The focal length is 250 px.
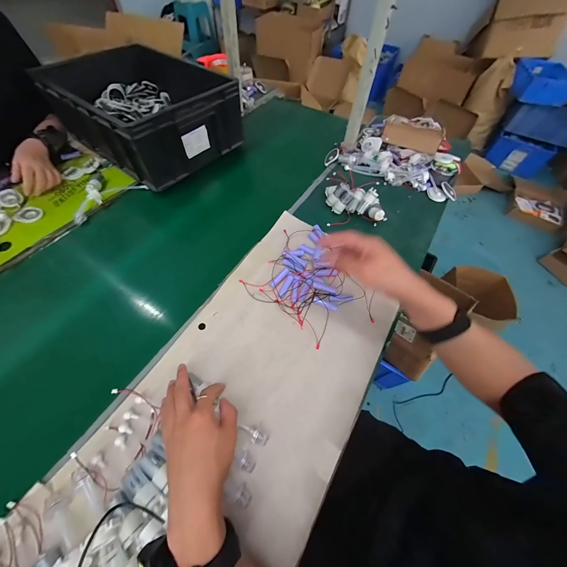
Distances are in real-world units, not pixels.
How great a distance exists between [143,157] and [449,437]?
156.0cm

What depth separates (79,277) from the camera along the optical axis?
59.3cm

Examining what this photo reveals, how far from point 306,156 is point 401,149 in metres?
0.444

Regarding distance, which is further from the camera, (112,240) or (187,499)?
(112,240)

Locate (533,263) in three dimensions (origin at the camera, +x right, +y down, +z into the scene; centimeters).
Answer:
(168.3, -13.3, 166.0)

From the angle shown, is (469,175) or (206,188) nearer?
(206,188)

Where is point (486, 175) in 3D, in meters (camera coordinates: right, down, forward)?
(1.771, -0.942, 2.153)

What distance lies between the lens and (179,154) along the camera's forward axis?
2.156 ft

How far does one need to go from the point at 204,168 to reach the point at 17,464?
81.4cm

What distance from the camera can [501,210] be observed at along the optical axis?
200.2cm

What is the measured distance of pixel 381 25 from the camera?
0.551 m

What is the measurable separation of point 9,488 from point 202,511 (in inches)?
16.95

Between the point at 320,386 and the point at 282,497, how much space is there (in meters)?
0.159

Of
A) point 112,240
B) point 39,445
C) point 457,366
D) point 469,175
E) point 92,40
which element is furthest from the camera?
point 469,175

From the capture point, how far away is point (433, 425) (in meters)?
1.137

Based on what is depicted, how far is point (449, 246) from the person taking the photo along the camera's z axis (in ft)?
6.318

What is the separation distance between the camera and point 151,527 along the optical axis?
0.310 m

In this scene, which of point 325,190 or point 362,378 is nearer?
point 362,378

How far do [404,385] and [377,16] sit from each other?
4.252ft

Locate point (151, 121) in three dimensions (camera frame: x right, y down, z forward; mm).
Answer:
(-300, -367, 559)

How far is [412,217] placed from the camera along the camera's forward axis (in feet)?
2.156

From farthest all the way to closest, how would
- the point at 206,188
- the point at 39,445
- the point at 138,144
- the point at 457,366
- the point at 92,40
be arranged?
the point at 92,40 → the point at 206,188 → the point at 138,144 → the point at 39,445 → the point at 457,366

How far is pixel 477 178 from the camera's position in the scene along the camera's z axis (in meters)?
2.178
